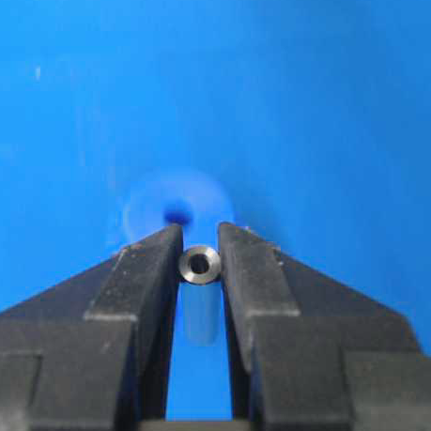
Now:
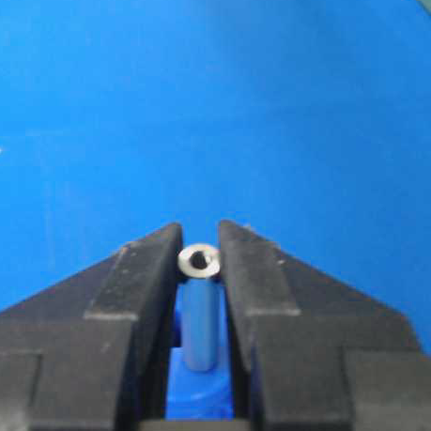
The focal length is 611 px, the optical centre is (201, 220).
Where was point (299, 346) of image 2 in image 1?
on the gripper
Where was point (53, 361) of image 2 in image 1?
on the gripper
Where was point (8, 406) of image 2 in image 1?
on the gripper
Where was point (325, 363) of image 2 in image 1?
on the gripper
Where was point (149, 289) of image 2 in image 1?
on the gripper
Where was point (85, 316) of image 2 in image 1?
on the gripper
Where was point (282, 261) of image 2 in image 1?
on the gripper
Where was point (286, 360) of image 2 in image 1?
on the gripper
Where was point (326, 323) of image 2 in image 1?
on the gripper
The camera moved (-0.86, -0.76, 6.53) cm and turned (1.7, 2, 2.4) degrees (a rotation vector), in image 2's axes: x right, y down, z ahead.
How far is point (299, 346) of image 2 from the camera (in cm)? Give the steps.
Match in image 1: it moves with the camera, so can't triangulate
Depth ~ 8.8 cm
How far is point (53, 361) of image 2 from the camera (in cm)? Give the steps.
Match in image 1: it moves with the camera, so can't triangulate
Depth ~ 8.5 cm
